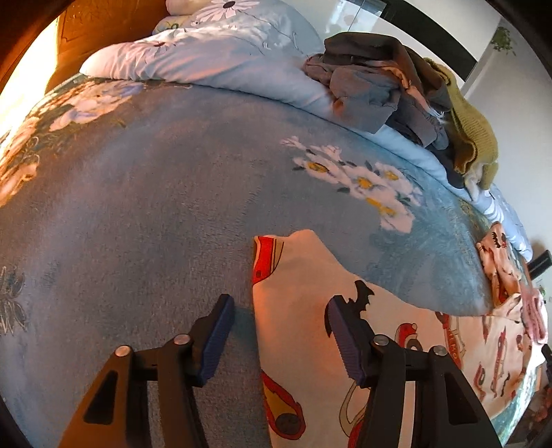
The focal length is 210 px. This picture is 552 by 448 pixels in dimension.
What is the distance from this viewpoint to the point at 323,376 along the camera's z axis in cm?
10.2

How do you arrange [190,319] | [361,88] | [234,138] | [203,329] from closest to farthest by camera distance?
[203,329] → [190,319] → [234,138] → [361,88]

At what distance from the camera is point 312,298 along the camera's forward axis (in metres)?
0.127

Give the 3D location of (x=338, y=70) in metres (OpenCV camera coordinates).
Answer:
(0.095, -0.278, 0.249)

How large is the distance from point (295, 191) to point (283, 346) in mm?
136

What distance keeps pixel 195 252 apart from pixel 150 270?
33 millimetres

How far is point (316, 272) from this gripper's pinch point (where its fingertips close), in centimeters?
3.0

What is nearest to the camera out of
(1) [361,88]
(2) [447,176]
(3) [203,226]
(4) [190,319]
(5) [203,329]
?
(5) [203,329]

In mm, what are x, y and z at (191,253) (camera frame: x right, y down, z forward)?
(-58, 7, 131)

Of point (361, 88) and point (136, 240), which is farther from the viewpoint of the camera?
point (361, 88)

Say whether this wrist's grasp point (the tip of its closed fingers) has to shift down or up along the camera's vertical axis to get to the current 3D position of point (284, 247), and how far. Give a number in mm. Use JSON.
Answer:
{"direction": "up", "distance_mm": 31}

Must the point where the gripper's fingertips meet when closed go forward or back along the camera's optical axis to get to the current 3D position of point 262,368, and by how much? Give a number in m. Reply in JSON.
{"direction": "back", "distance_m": 0.027}

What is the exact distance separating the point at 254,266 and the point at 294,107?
1.000 feet

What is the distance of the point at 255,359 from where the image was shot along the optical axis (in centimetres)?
10.8

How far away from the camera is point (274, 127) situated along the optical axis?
0.820 ft

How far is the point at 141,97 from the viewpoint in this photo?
8.75 inches

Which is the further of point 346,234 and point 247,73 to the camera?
point 247,73

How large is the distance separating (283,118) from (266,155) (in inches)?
4.36

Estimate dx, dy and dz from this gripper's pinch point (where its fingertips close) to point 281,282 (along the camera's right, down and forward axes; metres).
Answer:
(0.002, -0.010, 0.000)

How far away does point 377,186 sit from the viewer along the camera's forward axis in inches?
9.67

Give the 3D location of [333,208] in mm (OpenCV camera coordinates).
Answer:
(52, -33, 197)

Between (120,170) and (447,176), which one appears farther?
(447,176)

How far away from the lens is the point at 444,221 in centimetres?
26.8

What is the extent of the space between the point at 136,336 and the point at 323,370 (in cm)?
10.9

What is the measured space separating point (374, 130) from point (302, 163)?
0.167m

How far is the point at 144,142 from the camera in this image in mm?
173

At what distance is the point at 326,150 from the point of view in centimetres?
25.6
